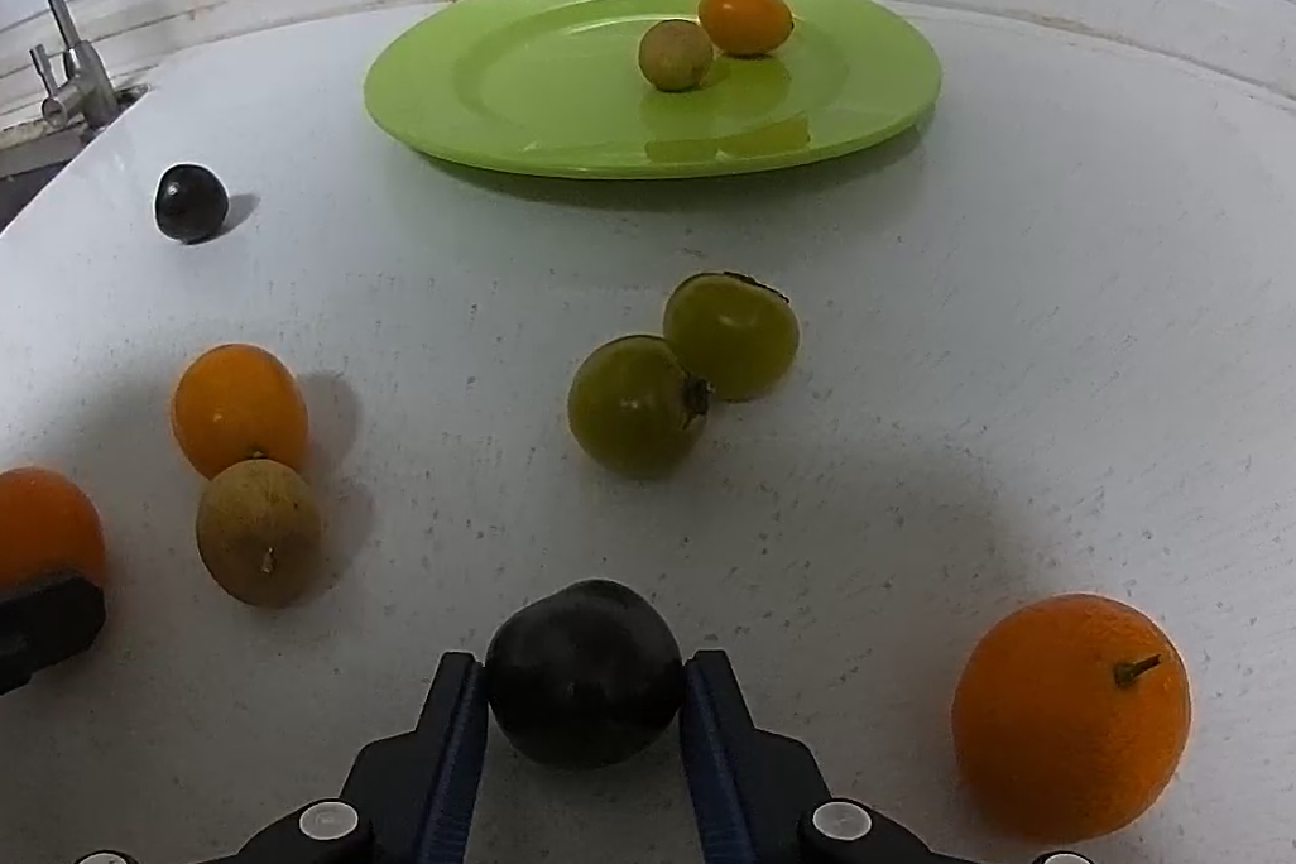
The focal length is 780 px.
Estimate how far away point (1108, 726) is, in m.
0.085
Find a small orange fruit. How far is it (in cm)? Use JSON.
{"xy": [1073, 699], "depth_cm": 8.9}
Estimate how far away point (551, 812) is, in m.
0.120
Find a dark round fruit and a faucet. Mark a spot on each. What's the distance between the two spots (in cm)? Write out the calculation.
Dark round fruit: at (588, 665), depth ≈ 10.6 cm
Faucet: at (82, 94), depth ≈ 35.6 cm
Difference in the image plane ≈ 38.8 cm
Depth difference = 35.6 - 10.6 = 25.0 cm
Total distance = √(difference in the image plane² + depth difference²) = √(38.8² + 25.0²) = 46.2 cm
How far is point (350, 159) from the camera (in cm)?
26.5
